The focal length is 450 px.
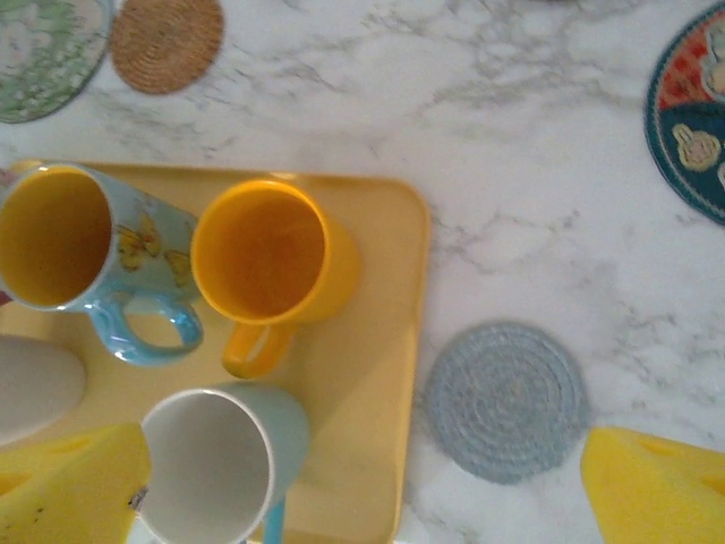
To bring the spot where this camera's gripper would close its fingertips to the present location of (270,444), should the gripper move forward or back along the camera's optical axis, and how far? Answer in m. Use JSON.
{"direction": "forward", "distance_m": 0.133}

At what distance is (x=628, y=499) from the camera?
79 millimetres

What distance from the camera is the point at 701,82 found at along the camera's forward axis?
30.6cm

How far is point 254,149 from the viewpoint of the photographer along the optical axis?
36.2 cm

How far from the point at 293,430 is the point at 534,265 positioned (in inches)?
7.74

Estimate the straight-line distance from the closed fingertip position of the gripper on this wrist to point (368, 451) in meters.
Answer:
0.238

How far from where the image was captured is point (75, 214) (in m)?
0.296

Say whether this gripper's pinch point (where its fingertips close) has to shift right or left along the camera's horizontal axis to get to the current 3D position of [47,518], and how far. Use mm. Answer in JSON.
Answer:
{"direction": "left", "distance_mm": 48}

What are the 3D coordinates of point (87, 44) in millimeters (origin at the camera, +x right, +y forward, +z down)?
(-249, 401, -210)

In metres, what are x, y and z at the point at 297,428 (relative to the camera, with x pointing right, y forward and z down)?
(-0.041, 0.283, 0.097)

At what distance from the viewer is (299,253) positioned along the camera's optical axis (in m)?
0.334

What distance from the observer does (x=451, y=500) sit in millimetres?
305

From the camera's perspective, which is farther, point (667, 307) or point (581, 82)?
point (581, 82)

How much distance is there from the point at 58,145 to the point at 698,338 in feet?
1.736

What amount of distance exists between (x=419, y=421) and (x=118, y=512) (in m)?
0.251

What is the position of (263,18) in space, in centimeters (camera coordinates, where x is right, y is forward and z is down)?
(-8.4, 37.4, -21.7)

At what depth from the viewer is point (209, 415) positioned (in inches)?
11.14

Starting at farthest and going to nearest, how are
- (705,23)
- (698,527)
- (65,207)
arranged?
(705,23)
(65,207)
(698,527)

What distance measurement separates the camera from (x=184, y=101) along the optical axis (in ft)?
1.243

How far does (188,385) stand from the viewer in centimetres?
34.5

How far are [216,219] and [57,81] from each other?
0.280m

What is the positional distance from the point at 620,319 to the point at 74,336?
0.420 metres

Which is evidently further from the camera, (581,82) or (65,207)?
(581,82)

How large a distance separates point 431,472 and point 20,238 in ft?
0.997

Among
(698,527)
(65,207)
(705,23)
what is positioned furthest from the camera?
(705,23)

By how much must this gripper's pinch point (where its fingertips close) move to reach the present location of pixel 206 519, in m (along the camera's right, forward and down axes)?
(-0.087, 0.151, 0.099)

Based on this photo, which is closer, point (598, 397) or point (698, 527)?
point (698, 527)
